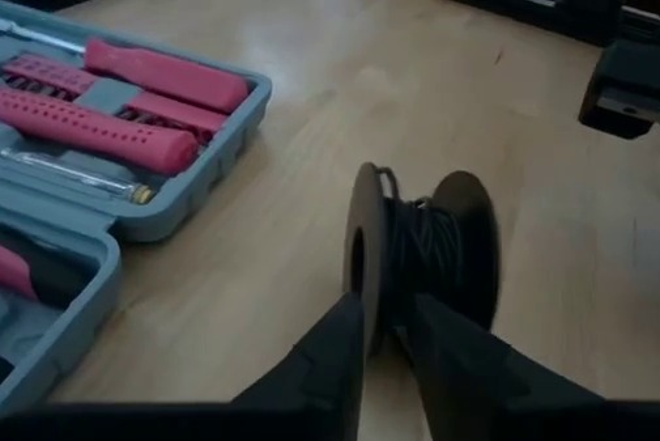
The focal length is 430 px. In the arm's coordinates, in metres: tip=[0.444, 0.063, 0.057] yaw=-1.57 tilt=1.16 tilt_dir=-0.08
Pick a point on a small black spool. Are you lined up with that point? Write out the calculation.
Small black spool: at (430, 254)
Where the gripper would land, going straight down: (350, 403)
Error right in the picture ~ 0.014 m
Error up in the picture ~ 0.019 m
Picture right, in the arm's axes = (cos(yaw), sin(yaw)) = (cos(-1.57), sin(-1.57)) = (0.001, -1.000)
Picture up, in the arm's axes = (-sin(yaw), cos(yaw)) = (1.000, 0.001)
Move = error right * picture right + error up * picture up = 0.014 * (0.001, -1.000) + 0.019 * (1.000, 0.001) = (0.019, -0.014) m
New position = tip + move = (0.444, 0.063) + (0.019, -0.014) = (0.463, 0.049) m
Distance to move = sqrt(0.019**2 + (-0.014)**2) = 0.024 m
Lined up (within 0.02 m)? 0.024 >= 0.02, so no
